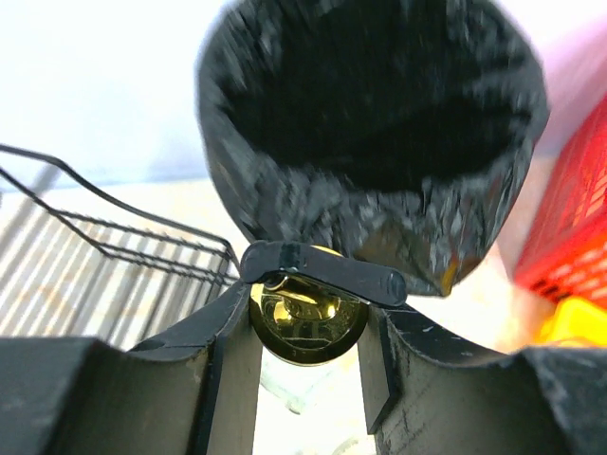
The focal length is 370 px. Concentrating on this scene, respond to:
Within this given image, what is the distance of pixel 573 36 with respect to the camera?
419mm

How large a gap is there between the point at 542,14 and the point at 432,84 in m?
0.16

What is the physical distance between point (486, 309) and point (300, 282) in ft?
1.43

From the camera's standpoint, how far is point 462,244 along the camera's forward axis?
22.0 cm

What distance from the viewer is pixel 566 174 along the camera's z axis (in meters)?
0.47

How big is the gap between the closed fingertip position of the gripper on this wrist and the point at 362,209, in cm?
6.5

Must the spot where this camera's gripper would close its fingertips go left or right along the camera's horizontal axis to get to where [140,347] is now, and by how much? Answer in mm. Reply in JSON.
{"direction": "left", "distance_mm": 33}

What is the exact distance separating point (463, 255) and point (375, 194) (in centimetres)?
6.6

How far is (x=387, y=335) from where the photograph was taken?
85 millimetres

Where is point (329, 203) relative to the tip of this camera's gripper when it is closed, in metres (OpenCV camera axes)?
(0.011, -0.033, 0.057)

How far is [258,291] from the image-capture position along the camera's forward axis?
114 mm

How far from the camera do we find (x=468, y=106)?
1.041ft

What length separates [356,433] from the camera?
40.6 centimetres

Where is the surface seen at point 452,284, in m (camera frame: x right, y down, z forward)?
(0.091, 0.036, 0.233)

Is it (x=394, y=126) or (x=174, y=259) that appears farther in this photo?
(x=174, y=259)

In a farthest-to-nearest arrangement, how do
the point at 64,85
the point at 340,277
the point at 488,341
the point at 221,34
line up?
the point at 488,341
the point at 64,85
the point at 221,34
the point at 340,277

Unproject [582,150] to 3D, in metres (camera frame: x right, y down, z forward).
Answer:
(0.339, -0.096, 0.452)

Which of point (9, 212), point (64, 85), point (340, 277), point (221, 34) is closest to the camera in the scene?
point (340, 277)

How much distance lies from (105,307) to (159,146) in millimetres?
221

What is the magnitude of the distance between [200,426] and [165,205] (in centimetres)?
49.7

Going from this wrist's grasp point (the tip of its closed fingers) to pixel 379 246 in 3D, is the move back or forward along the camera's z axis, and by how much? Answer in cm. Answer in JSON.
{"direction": "forward", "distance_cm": 5.0}

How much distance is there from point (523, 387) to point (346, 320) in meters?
0.08

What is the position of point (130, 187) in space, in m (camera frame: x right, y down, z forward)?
(-0.259, -0.059, 0.536)

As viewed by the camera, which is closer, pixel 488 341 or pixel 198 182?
pixel 488 341

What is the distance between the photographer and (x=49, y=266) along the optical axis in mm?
475

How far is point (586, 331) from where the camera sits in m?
0.41

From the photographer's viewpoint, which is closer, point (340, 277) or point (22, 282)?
point (340, 277)
